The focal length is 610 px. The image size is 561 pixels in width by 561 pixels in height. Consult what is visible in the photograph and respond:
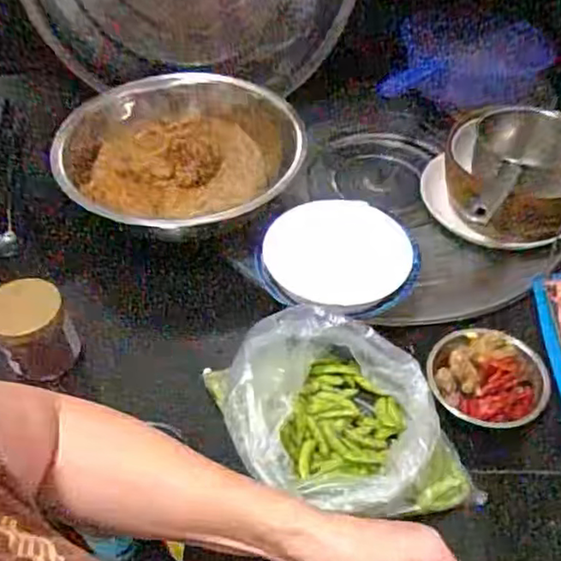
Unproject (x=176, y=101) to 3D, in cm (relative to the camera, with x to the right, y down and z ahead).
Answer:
(-15.7, -26.7, 97.3)

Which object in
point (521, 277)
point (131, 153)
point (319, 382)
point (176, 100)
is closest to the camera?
point (319, 382)

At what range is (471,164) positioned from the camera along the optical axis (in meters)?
0.80

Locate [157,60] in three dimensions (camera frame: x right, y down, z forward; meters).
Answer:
(-0.218, -0.386, 1.152)

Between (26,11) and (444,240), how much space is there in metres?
0.80

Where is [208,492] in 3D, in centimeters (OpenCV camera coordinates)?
(-4.7, 13.8, 38.7)

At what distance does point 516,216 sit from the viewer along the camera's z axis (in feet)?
2.64

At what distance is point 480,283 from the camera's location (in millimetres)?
806

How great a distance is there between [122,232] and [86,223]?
4.8 cm

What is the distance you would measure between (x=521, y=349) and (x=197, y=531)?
1.471 feet

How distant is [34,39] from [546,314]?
3.054ft

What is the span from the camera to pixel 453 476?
23.53 inches

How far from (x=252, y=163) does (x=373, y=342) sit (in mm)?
366

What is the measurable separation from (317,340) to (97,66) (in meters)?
0.75

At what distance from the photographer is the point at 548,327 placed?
744 millimetres

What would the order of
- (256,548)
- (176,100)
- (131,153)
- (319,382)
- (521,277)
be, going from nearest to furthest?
(256,548), (319,382), (521,277), (131,153), (176,100)

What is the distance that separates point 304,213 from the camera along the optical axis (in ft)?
2.56

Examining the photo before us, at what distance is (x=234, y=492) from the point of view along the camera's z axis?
385 mm

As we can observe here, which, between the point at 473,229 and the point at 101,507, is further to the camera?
the point at 473,229

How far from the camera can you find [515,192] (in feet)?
2.61

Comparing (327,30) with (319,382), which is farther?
(327,30)

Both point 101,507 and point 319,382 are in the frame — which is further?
point 319,382

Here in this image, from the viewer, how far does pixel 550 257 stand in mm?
784
